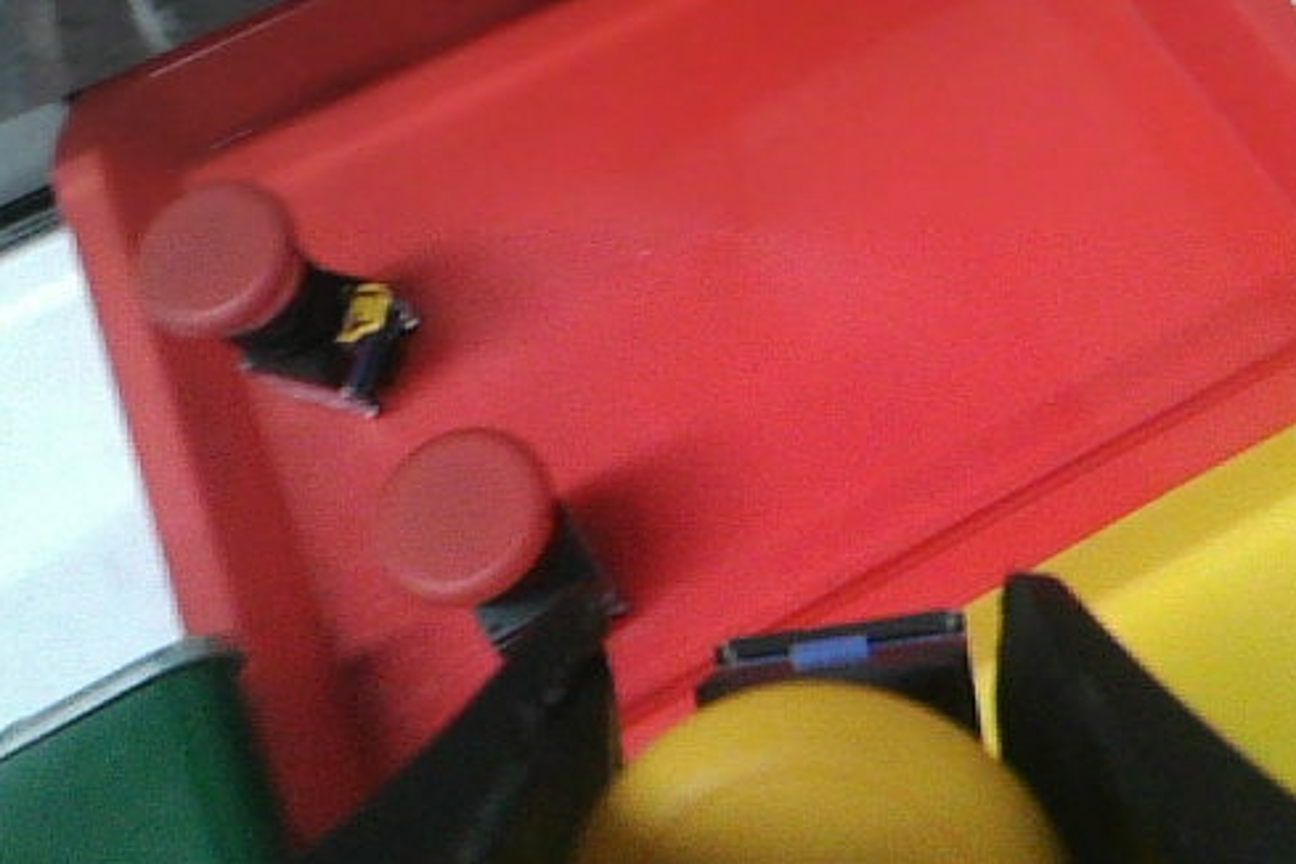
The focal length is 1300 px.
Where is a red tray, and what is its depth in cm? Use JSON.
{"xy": [860, 173], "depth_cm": 38.8}
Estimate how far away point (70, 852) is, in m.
0.258
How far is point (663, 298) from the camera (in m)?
0.377
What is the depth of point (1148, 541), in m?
0.327
